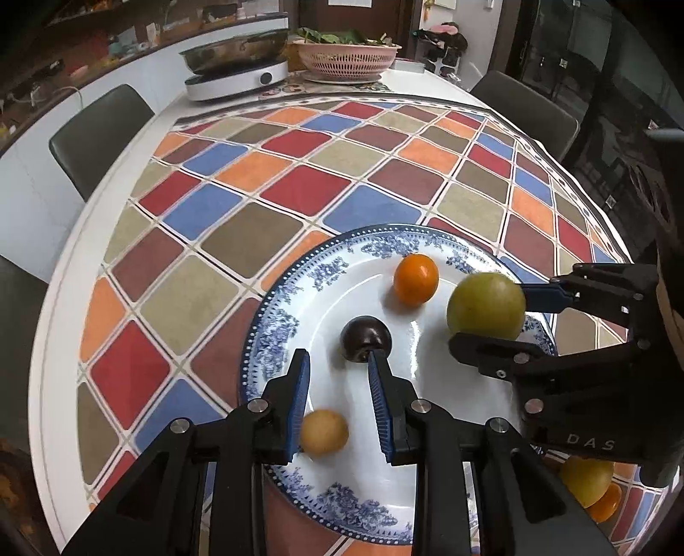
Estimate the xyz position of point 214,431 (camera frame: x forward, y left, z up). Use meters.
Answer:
(0.065, 0.038, -0.043)

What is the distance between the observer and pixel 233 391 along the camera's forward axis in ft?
0.47

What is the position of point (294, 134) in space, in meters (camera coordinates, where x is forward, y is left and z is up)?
(0.304, 0.060, 0.209)

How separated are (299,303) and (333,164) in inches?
6.94

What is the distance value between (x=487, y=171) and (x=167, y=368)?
0.40 m

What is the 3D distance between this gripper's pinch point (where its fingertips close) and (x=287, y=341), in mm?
38

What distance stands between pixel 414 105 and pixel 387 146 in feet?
0.72

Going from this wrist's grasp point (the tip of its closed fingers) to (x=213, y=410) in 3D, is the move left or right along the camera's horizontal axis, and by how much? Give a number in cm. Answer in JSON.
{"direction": "left", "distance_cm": 7.7}

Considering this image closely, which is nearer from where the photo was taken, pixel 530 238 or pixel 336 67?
pixel 530 238

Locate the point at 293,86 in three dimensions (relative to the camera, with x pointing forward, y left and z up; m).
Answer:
(0.446, 0.101, 0.451)

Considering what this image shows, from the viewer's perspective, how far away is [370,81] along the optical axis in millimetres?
453

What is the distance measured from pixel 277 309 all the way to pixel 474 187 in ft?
0.84

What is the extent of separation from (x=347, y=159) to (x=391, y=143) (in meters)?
0.08

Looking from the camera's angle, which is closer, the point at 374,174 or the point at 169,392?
the point at 169,392

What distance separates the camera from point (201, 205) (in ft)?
0.75

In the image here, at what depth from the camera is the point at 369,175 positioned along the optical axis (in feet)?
0.84

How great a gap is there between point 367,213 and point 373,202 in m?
0.02

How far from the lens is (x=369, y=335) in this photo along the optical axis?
0.456 feet

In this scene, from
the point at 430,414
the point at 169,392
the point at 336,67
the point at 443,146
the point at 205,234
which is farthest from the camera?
the point at 336,67

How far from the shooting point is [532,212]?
0.810 ft

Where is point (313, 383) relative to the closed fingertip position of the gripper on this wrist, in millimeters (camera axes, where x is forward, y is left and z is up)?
(15, 15, -19)

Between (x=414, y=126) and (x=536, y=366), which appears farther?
(x=414, y=126)

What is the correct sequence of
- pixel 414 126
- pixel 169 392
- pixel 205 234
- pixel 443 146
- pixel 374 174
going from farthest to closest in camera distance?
pixel 414 126
pixel 443 146
pixel 374 174
pixel 205 234
pixel 169 392

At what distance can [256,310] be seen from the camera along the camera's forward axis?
0.517ft

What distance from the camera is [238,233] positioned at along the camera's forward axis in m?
0.21

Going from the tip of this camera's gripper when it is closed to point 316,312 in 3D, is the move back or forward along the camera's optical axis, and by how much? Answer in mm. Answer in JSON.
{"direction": "forward", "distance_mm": 35}

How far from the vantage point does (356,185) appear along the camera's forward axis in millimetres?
244
